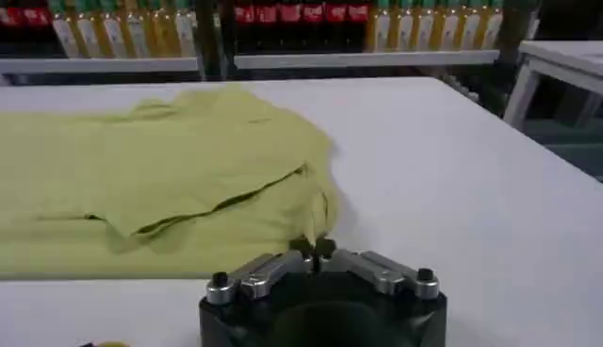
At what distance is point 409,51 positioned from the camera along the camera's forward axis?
39.75 inches

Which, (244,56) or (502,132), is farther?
(244,56)

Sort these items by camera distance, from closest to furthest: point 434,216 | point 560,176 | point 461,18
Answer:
point 434,216
point 560,176
point 461,18

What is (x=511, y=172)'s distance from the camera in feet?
0.94

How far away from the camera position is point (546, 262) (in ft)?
0.66

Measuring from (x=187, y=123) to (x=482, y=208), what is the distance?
0.34 m

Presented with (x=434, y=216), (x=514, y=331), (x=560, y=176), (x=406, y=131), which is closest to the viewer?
(x=514, y=331)

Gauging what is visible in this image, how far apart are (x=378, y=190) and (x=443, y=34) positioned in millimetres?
942

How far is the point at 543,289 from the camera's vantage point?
185 mm

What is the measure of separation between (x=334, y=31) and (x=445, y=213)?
89.7 cm

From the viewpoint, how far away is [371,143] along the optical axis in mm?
331

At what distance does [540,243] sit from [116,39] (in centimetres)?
113.5

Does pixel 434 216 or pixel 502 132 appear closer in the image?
pixel 434 216

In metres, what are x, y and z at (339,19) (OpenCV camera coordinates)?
(0.106, -0.493, 0.958)

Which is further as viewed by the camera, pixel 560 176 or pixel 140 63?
pixel 140 63

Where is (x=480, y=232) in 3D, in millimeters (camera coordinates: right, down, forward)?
(125, 38, 223)

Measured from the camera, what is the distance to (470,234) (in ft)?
0.73

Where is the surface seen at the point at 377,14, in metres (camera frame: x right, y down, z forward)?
(0.222, -0.509, 0.958)

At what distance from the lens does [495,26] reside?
3.260 ft

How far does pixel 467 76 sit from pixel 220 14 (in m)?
0.86

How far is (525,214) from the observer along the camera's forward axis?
240 millimetres

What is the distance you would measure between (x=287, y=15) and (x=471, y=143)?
0.81 m

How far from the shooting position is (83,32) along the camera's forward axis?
92.6 cm
